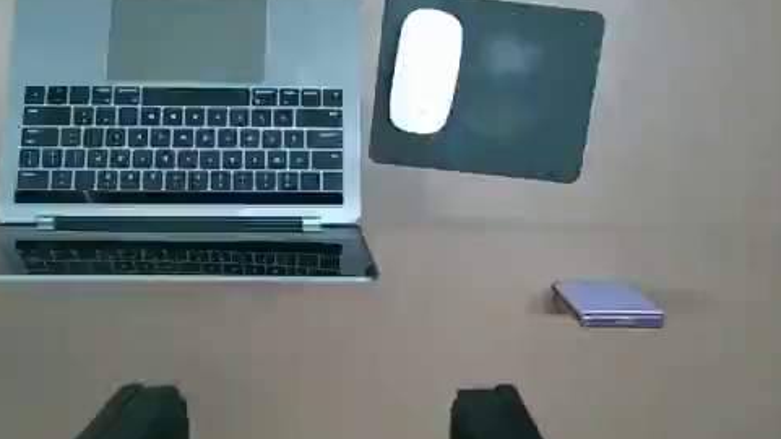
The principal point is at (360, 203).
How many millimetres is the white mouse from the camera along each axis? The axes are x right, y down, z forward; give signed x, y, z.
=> (58, -115, 573)
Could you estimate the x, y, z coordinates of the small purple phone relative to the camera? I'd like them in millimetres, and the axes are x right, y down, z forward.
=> (229, 91, 571)
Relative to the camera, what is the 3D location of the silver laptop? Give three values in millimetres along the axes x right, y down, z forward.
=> (-148, -67, 537)
